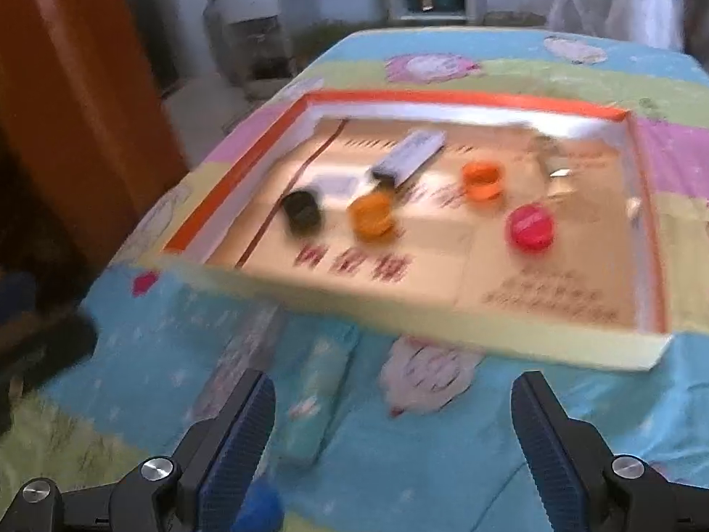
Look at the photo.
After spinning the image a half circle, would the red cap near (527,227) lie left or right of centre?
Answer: left
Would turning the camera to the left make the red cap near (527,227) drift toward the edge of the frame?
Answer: yes
